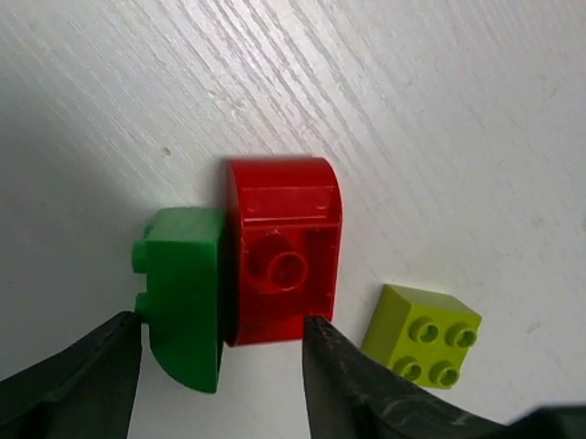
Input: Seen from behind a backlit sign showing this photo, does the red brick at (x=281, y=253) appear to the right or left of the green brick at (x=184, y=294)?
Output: left
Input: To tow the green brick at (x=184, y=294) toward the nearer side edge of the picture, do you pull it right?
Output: no
